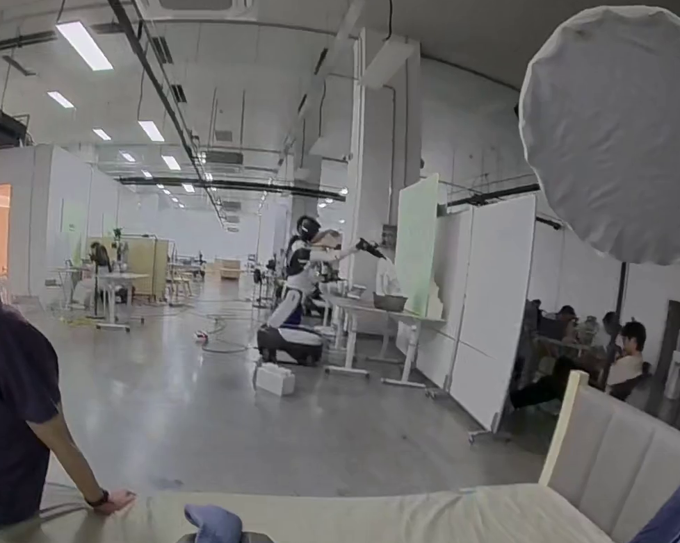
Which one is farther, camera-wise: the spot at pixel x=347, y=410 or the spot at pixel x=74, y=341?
the spot at pixel x=74, y=341
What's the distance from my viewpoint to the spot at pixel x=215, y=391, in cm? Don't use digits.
two hundred ninety-four centimetres
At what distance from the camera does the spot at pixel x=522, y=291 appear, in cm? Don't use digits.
two hundred eighty-one centimetres
